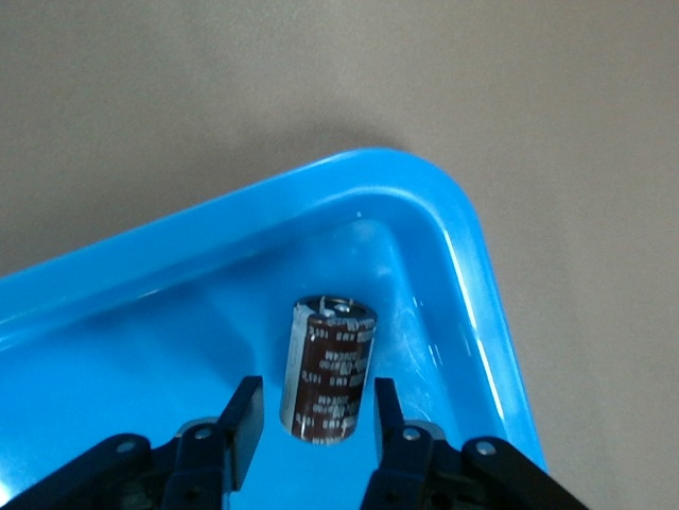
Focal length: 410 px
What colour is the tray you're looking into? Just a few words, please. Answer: Bright blue
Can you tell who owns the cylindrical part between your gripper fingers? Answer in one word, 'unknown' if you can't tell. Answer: Unknown
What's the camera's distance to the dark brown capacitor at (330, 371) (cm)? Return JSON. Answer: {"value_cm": 13.4}
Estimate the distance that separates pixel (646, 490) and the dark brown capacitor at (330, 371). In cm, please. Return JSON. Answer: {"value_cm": 18.0}
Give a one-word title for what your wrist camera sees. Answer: Capacitor
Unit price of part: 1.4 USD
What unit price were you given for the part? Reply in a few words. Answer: 1.4 USD
